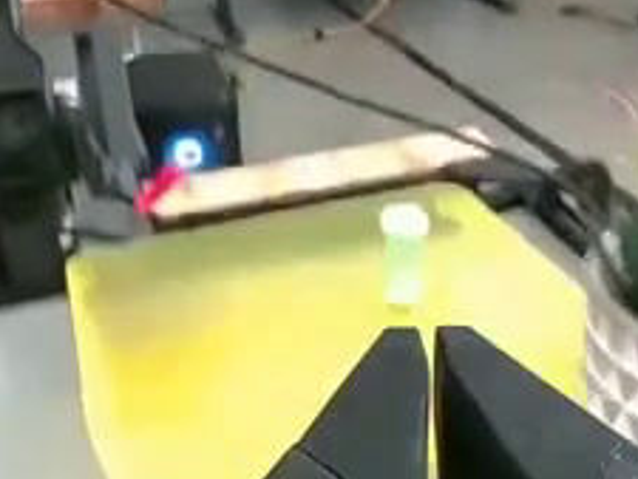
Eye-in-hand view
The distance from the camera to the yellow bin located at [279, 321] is 23 in.
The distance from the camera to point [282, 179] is 31 in.
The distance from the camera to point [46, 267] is 25 in.
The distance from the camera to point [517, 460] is 3 in.
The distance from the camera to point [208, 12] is 171 in.
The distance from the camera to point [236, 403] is 20 in.
